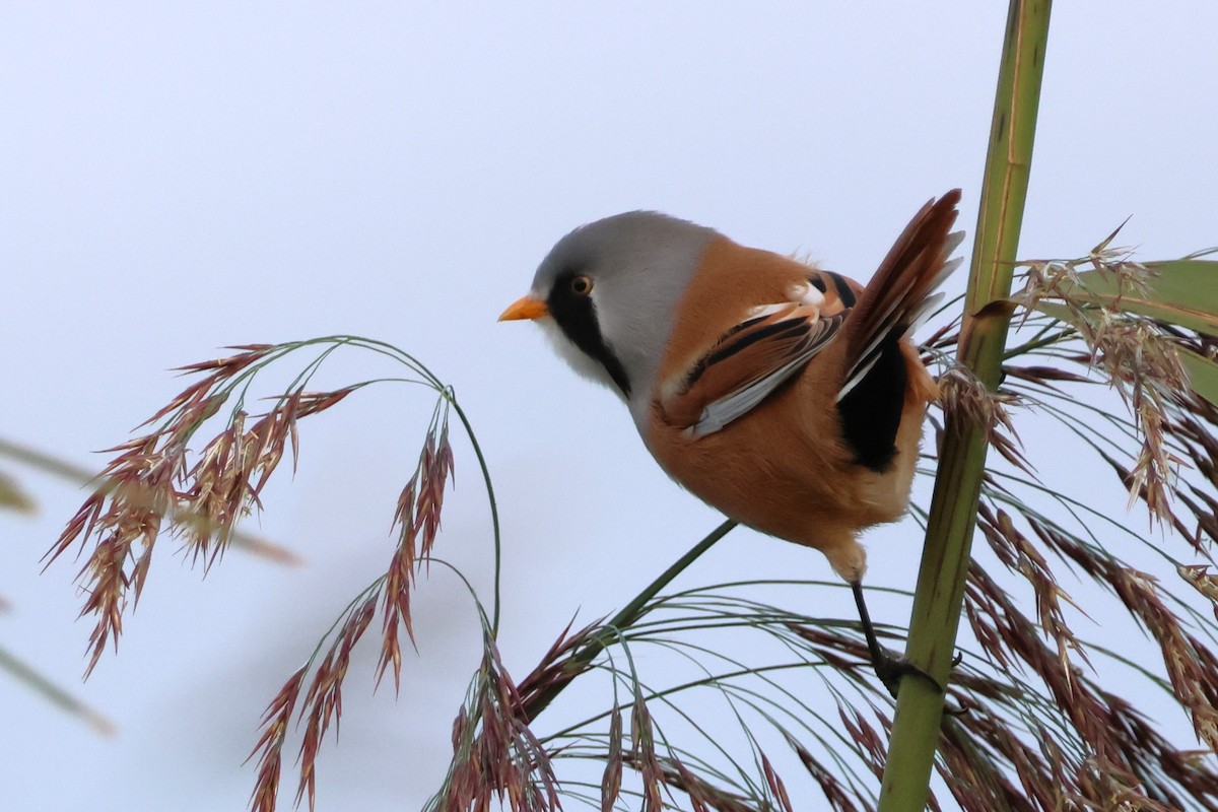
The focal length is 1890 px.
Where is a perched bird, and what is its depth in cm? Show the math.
Pixel: (759, 371)
Edges: (558, 244), (912, 470)
Apparent span = sqrt((912 - 558)**2 + (470 - 244)**2) = 420 px
Actual span ~ 6.1 cm
Depth = focal length * actual span / apparent span = 1890 * 6.1 / 420 = 27.4 cm
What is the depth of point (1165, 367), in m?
0.197
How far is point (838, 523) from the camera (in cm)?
27.2
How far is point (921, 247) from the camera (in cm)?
22.3
